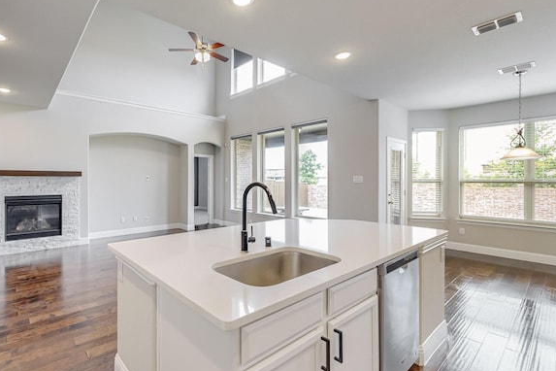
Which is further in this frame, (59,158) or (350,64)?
(59,158)

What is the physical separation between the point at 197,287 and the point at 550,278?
495 cm

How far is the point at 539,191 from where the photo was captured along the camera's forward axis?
4731 mm

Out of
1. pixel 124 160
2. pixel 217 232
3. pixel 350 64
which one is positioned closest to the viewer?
pixel 217 232

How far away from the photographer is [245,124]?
7.49 m

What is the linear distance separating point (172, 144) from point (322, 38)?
5.90 meters

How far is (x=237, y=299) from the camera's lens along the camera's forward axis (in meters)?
1.03

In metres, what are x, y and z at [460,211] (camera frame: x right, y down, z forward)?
(3.47, 0.49, 5.54)

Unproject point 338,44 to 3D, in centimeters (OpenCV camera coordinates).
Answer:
(60, -143, 286)

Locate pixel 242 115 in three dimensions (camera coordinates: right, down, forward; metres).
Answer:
(-0.97, -1.89, 7.56)

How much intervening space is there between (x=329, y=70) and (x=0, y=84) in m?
4.59

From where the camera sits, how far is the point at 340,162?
551 centimetres

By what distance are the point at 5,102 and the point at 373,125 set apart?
650cm

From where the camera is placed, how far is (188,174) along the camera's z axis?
290 inches

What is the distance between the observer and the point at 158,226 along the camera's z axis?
7.39 m

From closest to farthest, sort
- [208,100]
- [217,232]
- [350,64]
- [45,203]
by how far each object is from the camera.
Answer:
[217,232], [350,64], [45,203], [208,100]

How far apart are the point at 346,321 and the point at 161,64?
7.86 metres

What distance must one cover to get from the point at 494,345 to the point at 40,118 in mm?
7375

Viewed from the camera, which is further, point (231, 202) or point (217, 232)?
point (231, 202)

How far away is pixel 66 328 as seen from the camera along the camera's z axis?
2.55m

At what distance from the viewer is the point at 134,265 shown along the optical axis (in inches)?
59.0

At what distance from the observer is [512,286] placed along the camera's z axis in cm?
369

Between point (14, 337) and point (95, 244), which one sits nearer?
point (14, 337)
